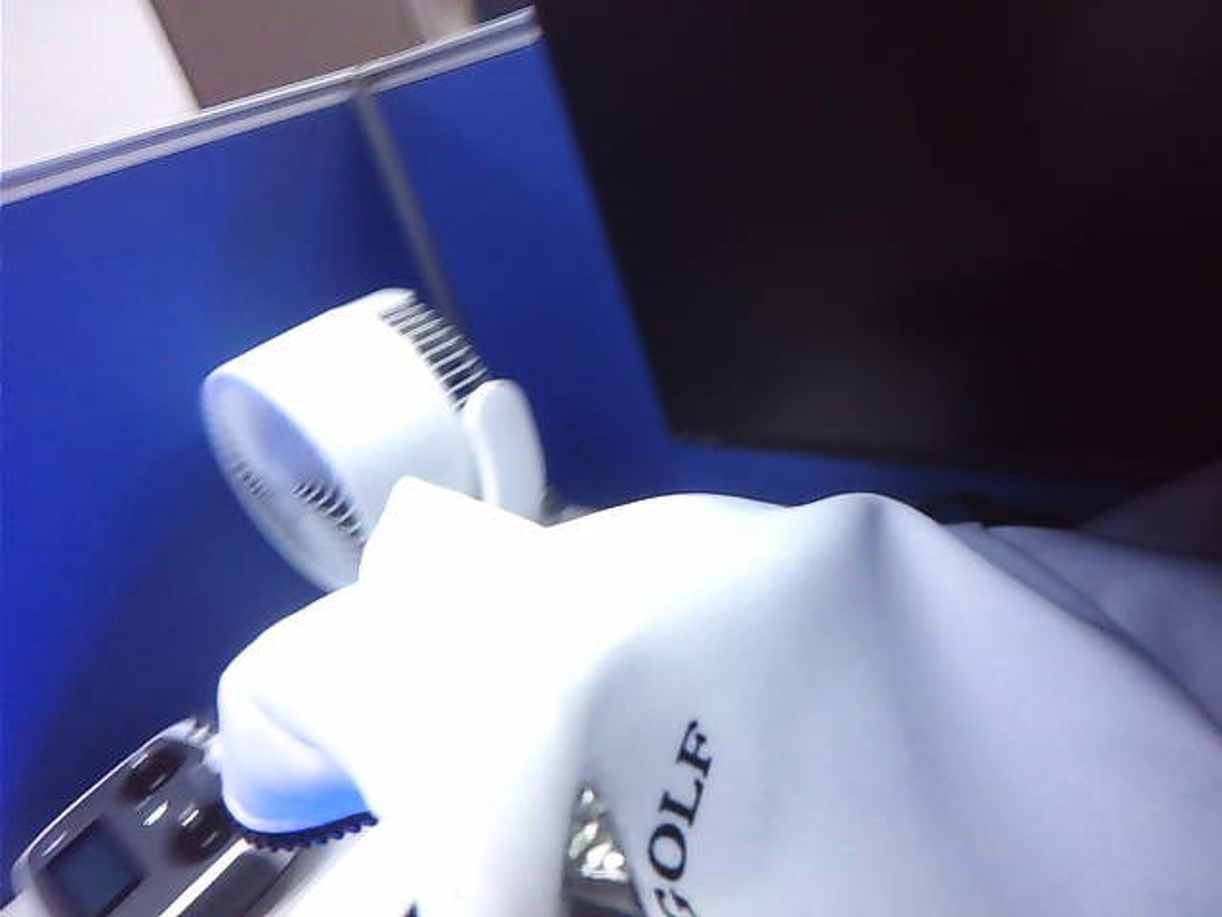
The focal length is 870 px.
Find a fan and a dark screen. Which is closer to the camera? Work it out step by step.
Fan: at (365, 430), depth: about 57.6 cm
Dark screen: at (919, 230), depth: about 36.6 cm
Compare the depths: 36.6 < 57.6
Closer: dark screen
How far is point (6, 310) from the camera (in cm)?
60.2
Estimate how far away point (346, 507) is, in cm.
61.9
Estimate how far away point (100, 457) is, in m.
0.654
